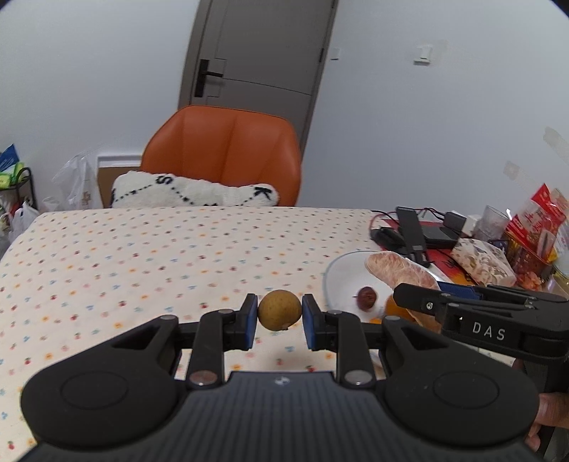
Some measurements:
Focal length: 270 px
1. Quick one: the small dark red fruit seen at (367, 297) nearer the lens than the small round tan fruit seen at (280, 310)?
No
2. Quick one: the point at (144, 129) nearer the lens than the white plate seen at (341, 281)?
No
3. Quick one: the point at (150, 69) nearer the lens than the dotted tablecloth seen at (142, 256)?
No
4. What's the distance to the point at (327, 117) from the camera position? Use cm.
Around 155.5 centimetres
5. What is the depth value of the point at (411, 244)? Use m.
Around 0.432 metres
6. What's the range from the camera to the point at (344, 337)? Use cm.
Around 8.5 centimetres
